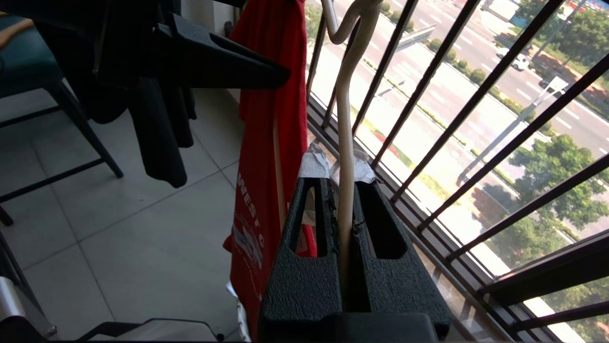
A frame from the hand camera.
How distant is point 479,280 from point 469,329?
a) 243 millimeters
b) 155 millimeters
b
Depth of point 470,262 from the viewer?
a) 612 millimeters
b) 356 millimeters
c) 1052 millimeters
c
How far away from the viewer does point 479,280 sit?
a) 159 millimeters
b) 298 millimeters
c) 555 millimeters
d) 1036 millimeters
d
Compute the depth of point 462,315 in camera coordinates.
a) 498 millimeters
b) 1007 millimeters
b
Please report the distance between the lens and point 476,314.
a) 1760 millimeters
b) 3044 millimeters
c) 1017 millimeters
c
Not the pixel distance, the real one: how far is point 470,262 from point 462,315?
a) 88 millimeters
b) 315 millimeters
c) 47 millimeters
d) 167 millimeters
d
